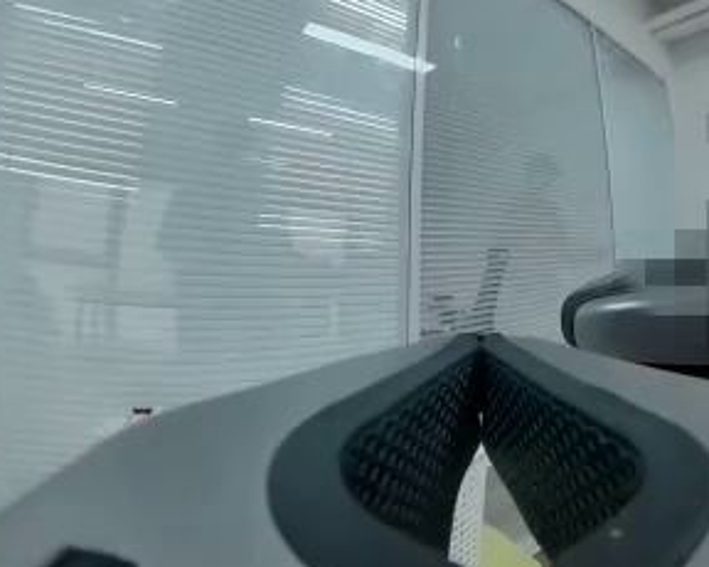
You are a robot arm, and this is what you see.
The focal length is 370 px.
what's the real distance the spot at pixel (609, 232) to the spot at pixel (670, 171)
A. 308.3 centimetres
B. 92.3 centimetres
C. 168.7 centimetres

B.

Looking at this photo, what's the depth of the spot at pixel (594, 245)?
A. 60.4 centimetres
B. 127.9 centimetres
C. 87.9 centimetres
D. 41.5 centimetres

B.

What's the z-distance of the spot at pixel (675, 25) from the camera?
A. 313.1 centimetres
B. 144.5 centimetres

B.

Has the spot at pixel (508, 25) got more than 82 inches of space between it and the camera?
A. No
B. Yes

A.

